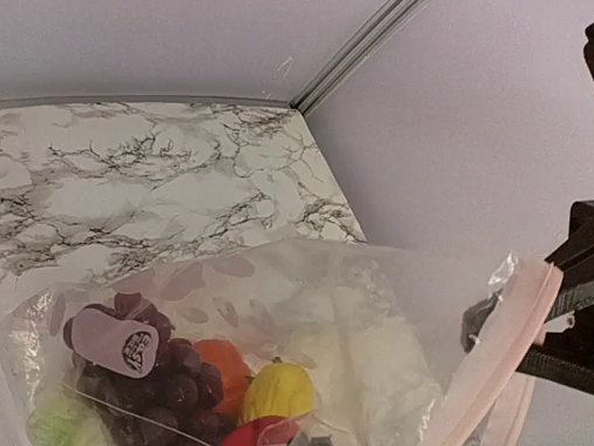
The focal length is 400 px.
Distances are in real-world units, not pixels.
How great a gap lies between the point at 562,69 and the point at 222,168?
1.682ft

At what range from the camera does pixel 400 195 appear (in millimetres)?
666

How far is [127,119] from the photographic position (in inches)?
19.63

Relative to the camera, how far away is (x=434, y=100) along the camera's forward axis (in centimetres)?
59.7

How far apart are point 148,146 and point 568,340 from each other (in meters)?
0.51

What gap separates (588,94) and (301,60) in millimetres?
468

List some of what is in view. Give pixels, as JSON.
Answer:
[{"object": "pale oval sticker", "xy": [115, 342]}, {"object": "pale pink zipper", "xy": [487, 357]}]

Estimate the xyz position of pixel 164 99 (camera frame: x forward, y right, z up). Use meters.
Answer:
(0.559, -0.199, 0.188)

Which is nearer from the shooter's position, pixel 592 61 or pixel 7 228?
pixel 592 61

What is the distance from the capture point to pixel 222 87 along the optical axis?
0.63 meters

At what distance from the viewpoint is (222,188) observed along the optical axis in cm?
54.2

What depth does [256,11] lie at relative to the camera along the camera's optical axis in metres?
0.51

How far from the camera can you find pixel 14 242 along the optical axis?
33.8 cm

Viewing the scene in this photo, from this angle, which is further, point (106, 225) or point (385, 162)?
point (385, 162)

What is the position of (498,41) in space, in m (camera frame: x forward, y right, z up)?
(0.504, 0.300, 0.278)

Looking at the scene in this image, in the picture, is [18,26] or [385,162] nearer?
[18,26]

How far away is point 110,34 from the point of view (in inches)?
16.66

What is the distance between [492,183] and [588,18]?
11.65 inches
